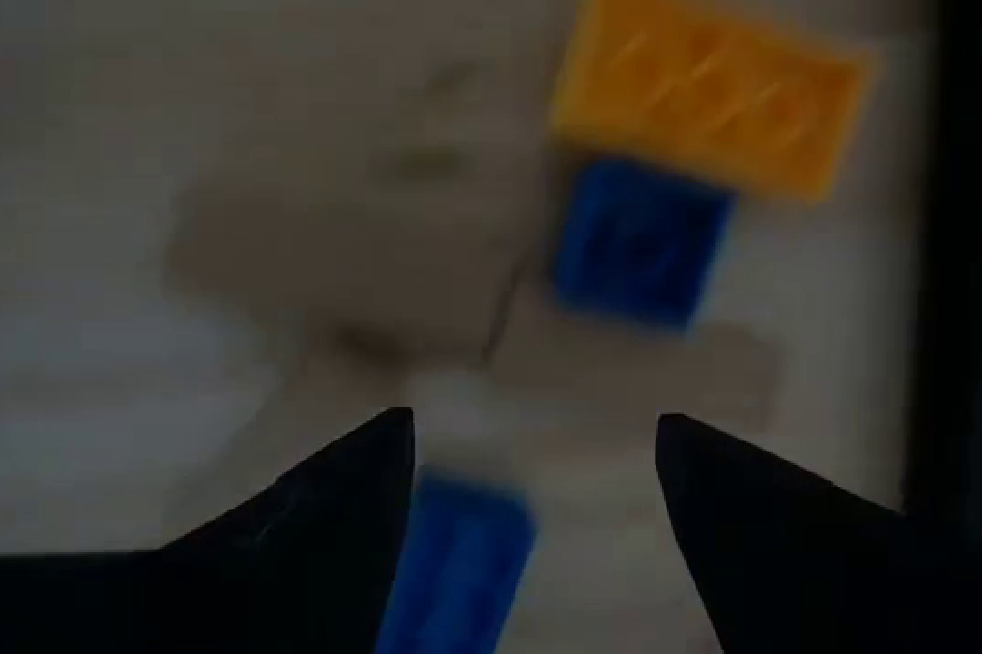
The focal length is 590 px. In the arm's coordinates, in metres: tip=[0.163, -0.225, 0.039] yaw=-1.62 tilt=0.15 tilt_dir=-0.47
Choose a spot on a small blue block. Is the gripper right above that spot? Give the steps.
Small blue block: pixel (650, 217)
Spot straight below the gripper: (514, 357)
Error right in the image ≈ 0.029 m
Error up in the image ≈ 0.037 m
Image right, in the arm's axes = (cos(yaw), sin(yaw)) = (cos(-1.62), sin(-1.62)) = (-0.049, -0.999)
Image up, in the arm's axes = (-sin(yaw), cos(yaw)) = (0.999, -0.049)
Move = error right × image right + error up × image up = 0.029 × (-0.049, -0.999) + 0.037 × (0.999, -0.049) = (0.036, -0.031) m
Goal = tip + move = (0.163, -0.225) + (0.036, -0.031) = (0.199, -0.256) m
Length of the move = √(0.036² + (-0.031)²) = 0.048 m
Lined up (within 0.02 m)? 0.048 ≥ 0.02, so no
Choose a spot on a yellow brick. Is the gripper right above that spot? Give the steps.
Yellow brick: pixel (697, 91)
Spot straight below the gripper: (514, 357)
Error right in the image ≈ 0.038 m
Error up in the image ≈ 0.065 m
Image right, in the arm's axes = (cos(yaw), sin(yaw)) = (cos(-1.62), sin(-1.62)) = (-0.049, -0.999)
Image up, in the arm's axes = (-sin(yaw), cos(yaw)) = (0.999, -0.049)
Move = error right × image right + error up × image up = 0.038 × (-0.049, -0.999) + 0.065 × (0.999, -0.049) = (0.063, -0.041) m
Goal = tip + move = (0.163, -0.225) + (0.063, -0.041) = (0.226, -0.266) m
Length of the move = √(0.063² + (-0.041)²) = 0.075 m
Lined up (within 0.02 m)? 0.075 ≥ 0.02, so no
